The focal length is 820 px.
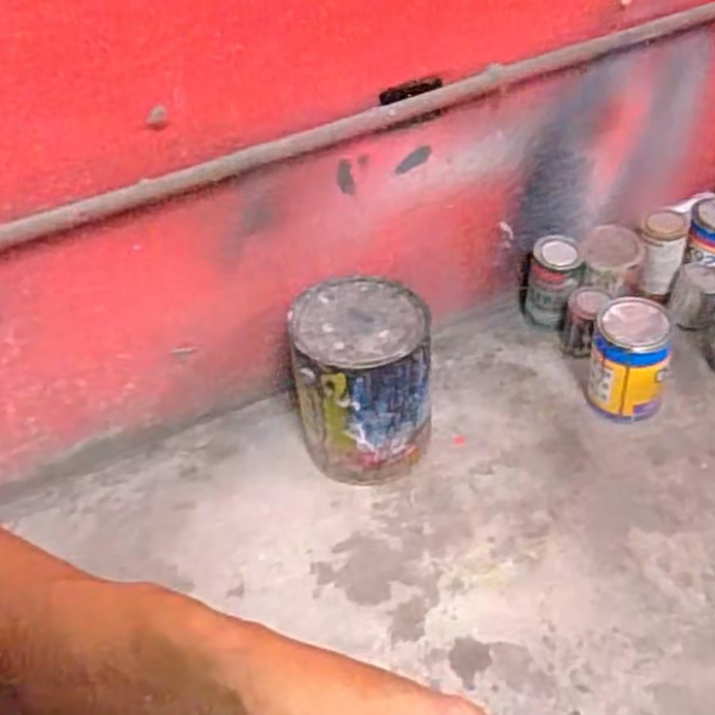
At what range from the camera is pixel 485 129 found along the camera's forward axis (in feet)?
3.296

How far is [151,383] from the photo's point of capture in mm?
1034

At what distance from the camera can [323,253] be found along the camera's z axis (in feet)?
3.316

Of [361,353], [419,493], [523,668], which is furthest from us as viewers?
[419,493]

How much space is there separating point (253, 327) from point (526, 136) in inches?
16.75

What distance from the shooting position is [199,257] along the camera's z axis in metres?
0.937

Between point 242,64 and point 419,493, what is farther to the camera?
point 419,493

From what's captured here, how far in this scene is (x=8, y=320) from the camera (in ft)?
2.945

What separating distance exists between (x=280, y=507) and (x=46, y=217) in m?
0.410

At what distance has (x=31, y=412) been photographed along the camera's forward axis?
0.989m

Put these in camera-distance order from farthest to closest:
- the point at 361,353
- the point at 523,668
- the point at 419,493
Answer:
the point at 419,493
the point at 361,353
the point at 523,668

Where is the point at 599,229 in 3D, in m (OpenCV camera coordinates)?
(0.362, -0.189, 1.169)

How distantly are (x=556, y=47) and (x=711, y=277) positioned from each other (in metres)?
0.415

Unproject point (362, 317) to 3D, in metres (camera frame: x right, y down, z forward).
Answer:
(0.012, -0.046, 0.960)

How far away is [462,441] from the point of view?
1.050 m

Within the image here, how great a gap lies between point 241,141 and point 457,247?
0.355 meters

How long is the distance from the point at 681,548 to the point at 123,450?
2.262ft

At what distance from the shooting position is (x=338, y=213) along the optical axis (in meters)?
0.987

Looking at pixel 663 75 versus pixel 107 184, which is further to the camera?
pixel 663 75

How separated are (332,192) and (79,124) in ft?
0.904

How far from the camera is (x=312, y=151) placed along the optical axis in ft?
2.986

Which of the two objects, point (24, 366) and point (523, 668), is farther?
point (24, 366)

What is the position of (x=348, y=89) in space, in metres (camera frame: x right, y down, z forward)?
(-0.004, -0.290, 0.902)
